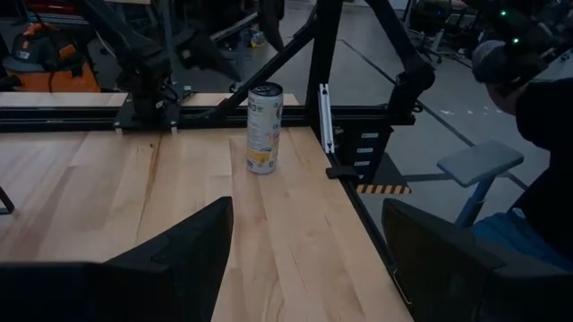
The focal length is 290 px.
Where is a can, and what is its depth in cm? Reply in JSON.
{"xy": [265, 95], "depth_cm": 44.9}
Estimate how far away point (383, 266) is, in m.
0.406
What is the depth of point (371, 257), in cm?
41.5
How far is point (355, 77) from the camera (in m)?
3.294
